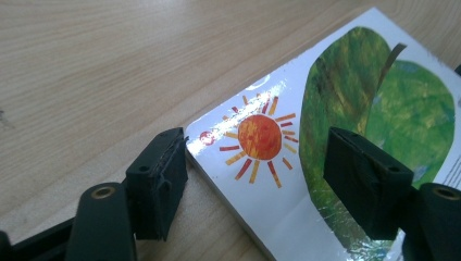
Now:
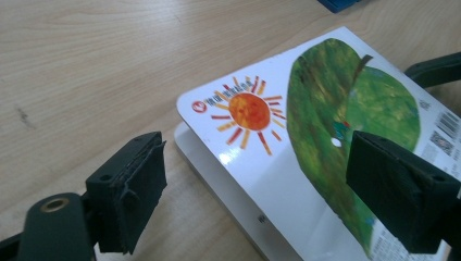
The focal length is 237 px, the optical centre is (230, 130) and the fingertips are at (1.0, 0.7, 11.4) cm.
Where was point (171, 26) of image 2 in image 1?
[175, 4]
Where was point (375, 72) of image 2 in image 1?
[407, 66]
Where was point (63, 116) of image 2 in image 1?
[48, 113]
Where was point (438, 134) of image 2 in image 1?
out of view
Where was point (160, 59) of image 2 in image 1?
[163, 43]
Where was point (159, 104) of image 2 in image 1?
[163, 99]
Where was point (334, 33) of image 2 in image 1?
[361, 18]
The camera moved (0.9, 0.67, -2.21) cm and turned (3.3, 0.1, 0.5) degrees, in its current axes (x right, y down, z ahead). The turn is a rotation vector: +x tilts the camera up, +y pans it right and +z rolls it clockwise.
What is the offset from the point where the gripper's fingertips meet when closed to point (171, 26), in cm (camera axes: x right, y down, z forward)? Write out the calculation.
Same point in image 1: (175, 4)
Lens distortion: small
Corrected for the turn = (175, 4) rotated by (-3.3, -0.1, -0.5) degrees = (175, 21)
Shift in y = 21 - 26 = -5 px, too small to triangulate
Estimated depth ≈ 18.2 cm
Right of the camera = (x - centre x) × depth / focal length = (171 - 230) × 18.2 / 237 = -4.5 cm
Down from the camera = (y - centre y) × depth / focal length = (26 - 130) × 18.2 / 237 = -8.0 cm
From the fingertips = (right, down, depth) - fingertips = (-4.5, -8.0, 18.2) - (1.0, 0.7, 11.4) = (-5.5, -8.7, 6.8) cm
Would the fingertips close on that exact spot? no
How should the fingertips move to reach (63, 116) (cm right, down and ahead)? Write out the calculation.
Same point in image 1: (48, 113)
Lens distortion: small
Corrected for the turn = (48, 113) rotated by (-3.3, -0.1, -0.5) degrees = (48, 128)
Shift in x = 48 - 63 = -15 px
Pixels from centre = 48 - 230 = -182 px
Depth = (focal length × move right - pixels from centre × move ahead) / shift = (237 × 0.9 - (-182) × (-2.21)) / (-15) = (213.3 - 402.22) / (-15) = -188.92 / (-15) = 12.6 cm
Right of the camera = (x - centre x) × depth / focal length = (63 - 230) × 12.6 / 237 = -8.9 cm
Down from the camera = (y - centre y) × depth / focal length = (116 - 130) × 12.6 / 237 = -0.7 cm
From the fingertips = (right, down, depth) - fingertips = (-8.9, -0.7, 12.6) - (1.0, 0.7, 11.4) = (-9.9, -1.4, 1.2) cm
Would the fingertips close on that exact spot? no
